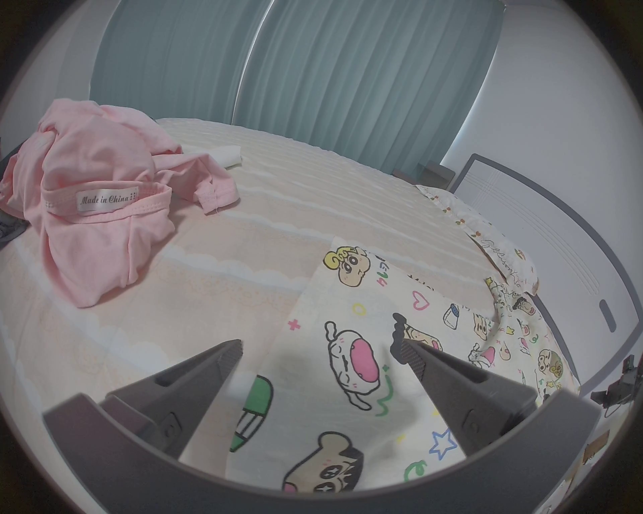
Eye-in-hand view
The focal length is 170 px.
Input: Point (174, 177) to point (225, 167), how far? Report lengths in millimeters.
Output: 168
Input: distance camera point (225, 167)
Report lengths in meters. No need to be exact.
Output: 0.27
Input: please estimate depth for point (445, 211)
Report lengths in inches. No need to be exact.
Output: 27
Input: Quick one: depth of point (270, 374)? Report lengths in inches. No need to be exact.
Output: 3
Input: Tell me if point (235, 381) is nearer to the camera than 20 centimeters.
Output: yes
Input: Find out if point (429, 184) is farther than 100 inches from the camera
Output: no
